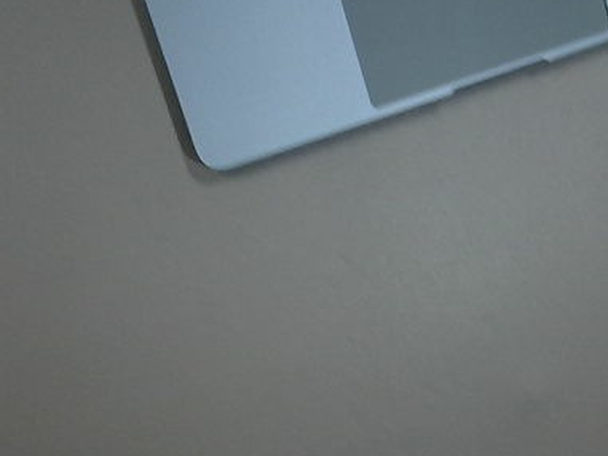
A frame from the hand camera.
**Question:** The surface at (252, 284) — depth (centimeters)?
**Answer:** ~34.5 cm

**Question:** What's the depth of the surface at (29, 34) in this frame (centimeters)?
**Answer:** ~30.8 cm

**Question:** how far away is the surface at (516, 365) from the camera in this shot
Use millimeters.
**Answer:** ~388 mm

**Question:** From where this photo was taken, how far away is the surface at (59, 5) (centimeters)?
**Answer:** ~30.9 cm

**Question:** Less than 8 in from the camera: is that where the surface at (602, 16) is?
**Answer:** no

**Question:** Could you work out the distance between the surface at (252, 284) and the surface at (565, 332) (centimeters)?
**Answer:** ~17.2 cm

